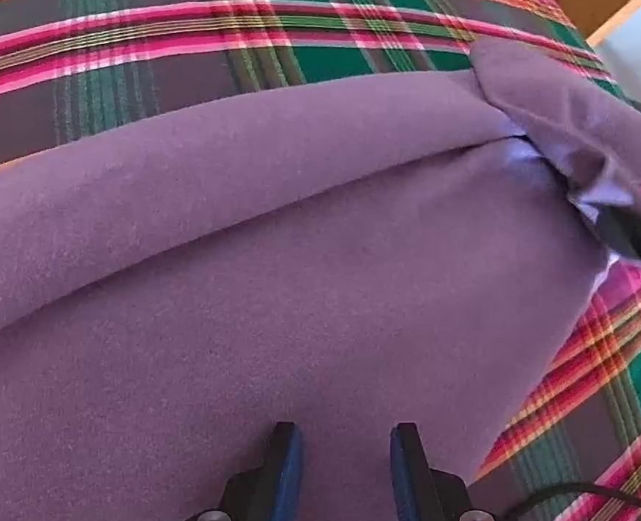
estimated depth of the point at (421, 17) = 0.24 m
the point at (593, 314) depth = 0.19 m
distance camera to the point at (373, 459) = 0.12 m
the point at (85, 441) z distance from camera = 0.09 m
